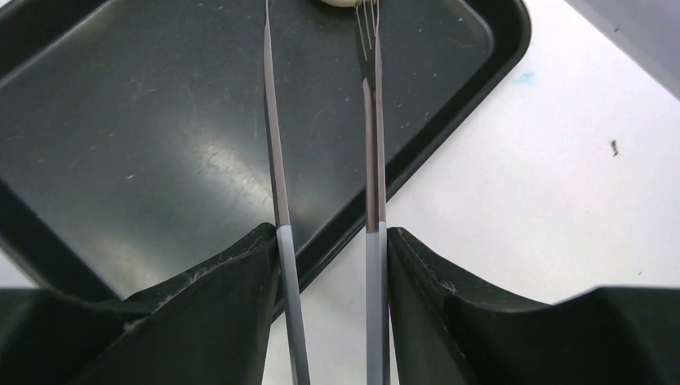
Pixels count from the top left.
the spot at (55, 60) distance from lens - 22 cm
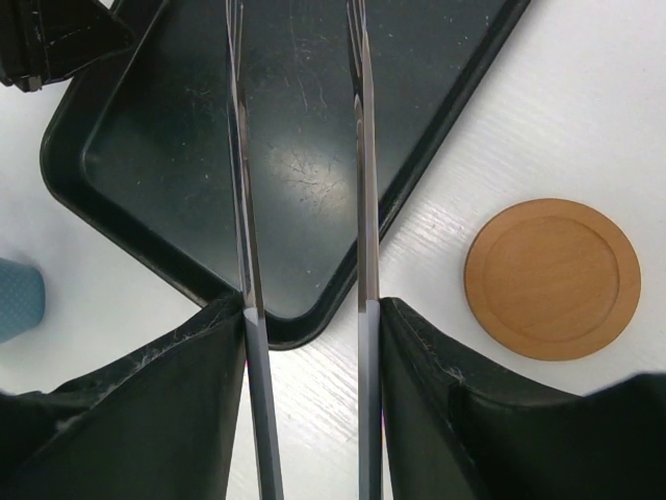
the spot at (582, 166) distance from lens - 25 cm
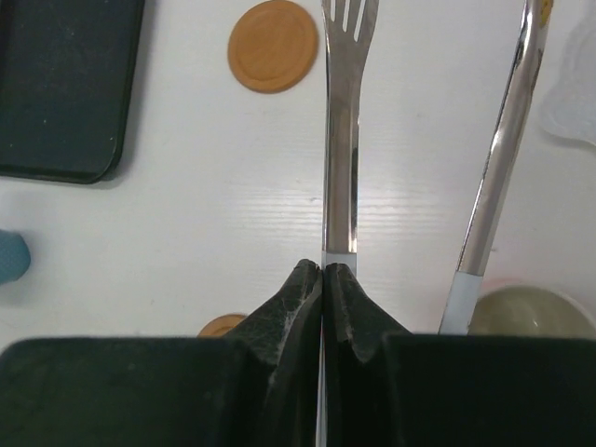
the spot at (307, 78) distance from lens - 37 cm
